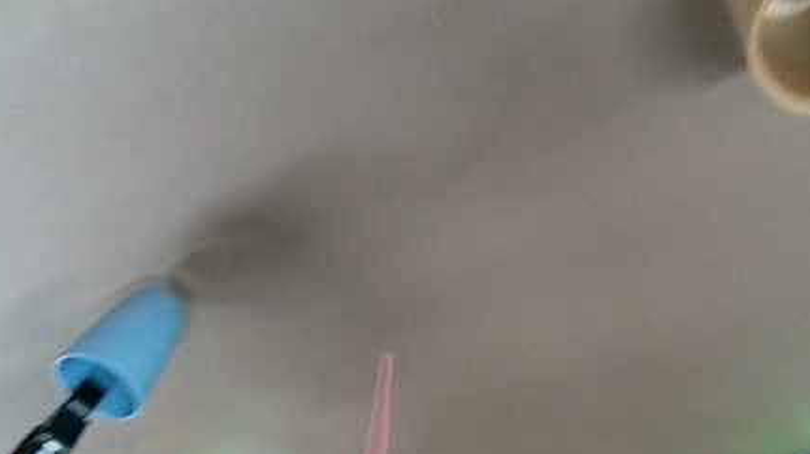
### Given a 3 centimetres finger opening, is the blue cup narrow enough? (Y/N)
N.

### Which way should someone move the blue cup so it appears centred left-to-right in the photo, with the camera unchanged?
Right.

